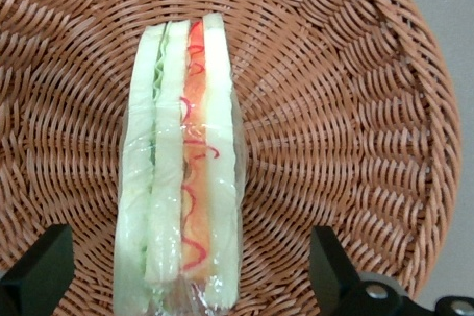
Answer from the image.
To sit at the horizontal centre of the frame, the basket at (347,55) should move left.
the sandwich at (181,171) is the destination; in depth from the camera, the basket at (347,55) goes closer
To place the sandwich at (181,171) at the basket at (347,55), the robot would have to move it horizontally to the right in the image.
